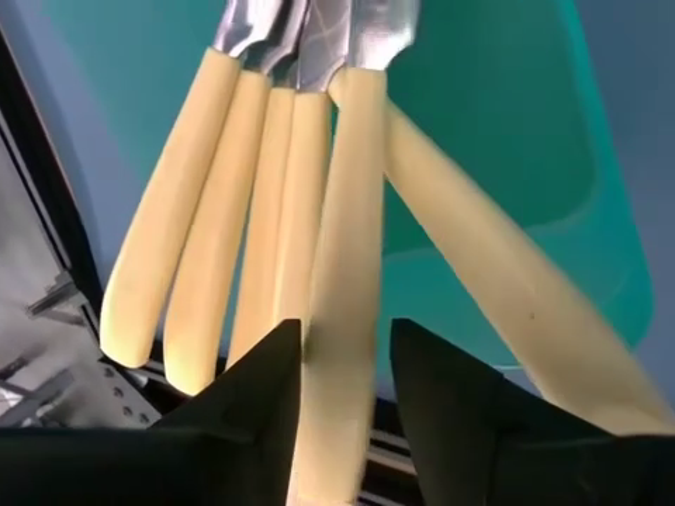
Work out how far point (280, 170) is from the camera's viewpoint.
12.4 cm
depth of point (183, 135)
12.4 cm
Please compute the straight-line distance between the pale yellow-handled utensil seen at (341, 283) and the yellow handle seen at (333, 357).
1.6 cm
What distance separates point (640, 107) from point (48, 38)?
26.5 cm
